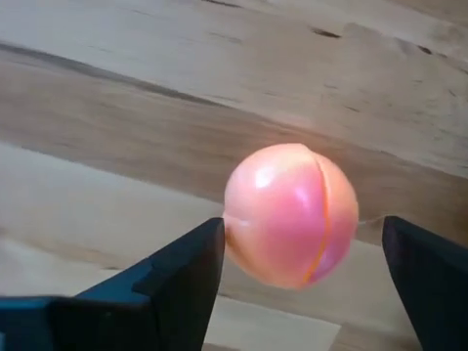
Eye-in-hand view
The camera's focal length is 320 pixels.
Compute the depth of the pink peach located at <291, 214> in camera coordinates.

Depth: 0.104 metres.

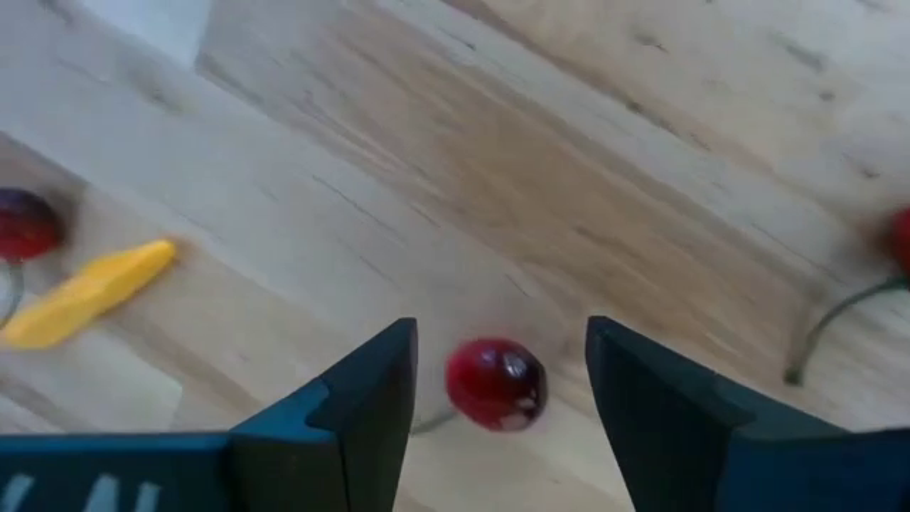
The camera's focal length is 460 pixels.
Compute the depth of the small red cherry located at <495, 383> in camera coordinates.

Depth: 0.108 metres.

